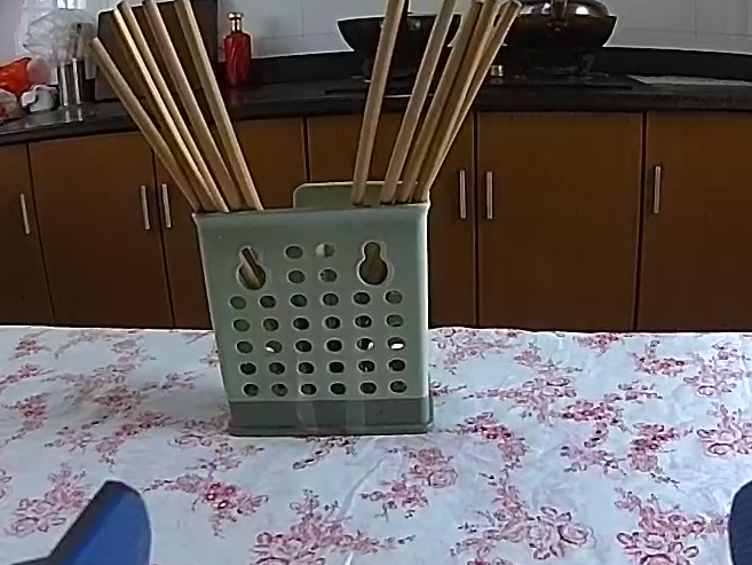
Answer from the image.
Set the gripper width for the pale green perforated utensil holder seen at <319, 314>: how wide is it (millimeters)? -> 124mm
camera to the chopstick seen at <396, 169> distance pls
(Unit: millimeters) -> 353mm
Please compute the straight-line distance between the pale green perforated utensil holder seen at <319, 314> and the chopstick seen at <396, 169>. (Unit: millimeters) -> 94mm
